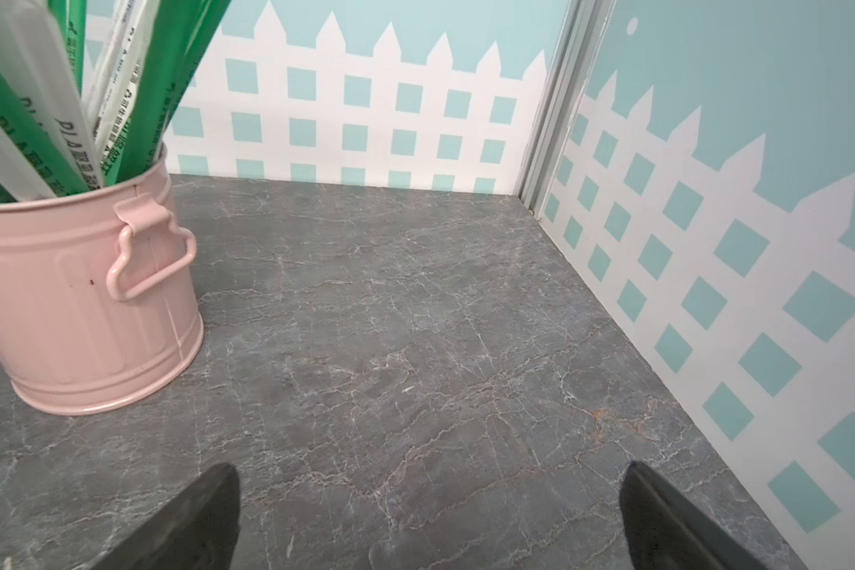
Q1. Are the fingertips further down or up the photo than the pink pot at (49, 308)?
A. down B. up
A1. A

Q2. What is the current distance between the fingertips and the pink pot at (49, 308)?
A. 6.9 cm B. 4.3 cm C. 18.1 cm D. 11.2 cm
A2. C

